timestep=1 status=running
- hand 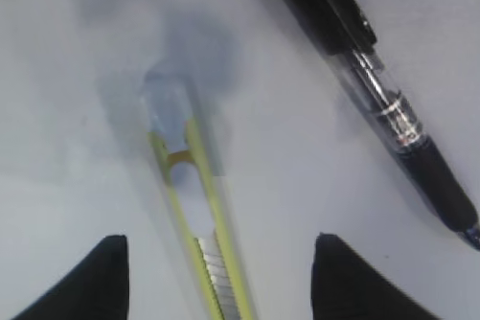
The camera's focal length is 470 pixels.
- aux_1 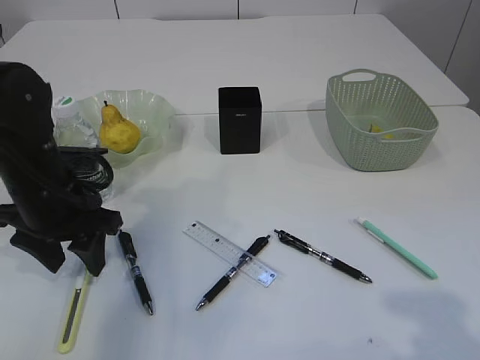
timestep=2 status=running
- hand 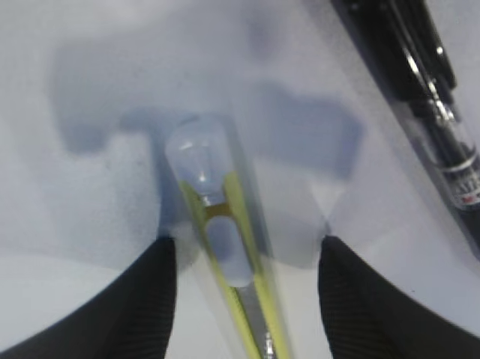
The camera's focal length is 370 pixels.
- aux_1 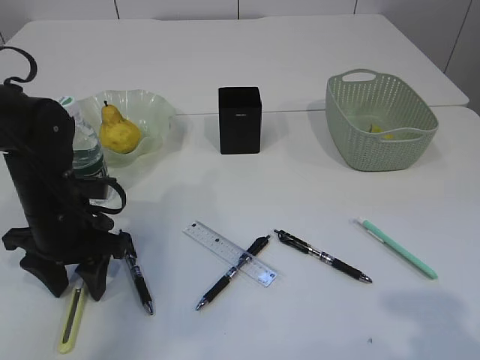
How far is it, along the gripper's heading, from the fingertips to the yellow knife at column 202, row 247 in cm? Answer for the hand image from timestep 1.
4.1
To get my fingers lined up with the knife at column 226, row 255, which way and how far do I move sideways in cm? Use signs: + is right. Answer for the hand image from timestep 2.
-0.6
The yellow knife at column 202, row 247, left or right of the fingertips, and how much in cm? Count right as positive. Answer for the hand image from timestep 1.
-0.6
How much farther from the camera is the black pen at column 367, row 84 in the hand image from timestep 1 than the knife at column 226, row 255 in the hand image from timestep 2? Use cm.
3.4
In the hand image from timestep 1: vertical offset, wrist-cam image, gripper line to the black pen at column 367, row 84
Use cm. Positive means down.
-3.9
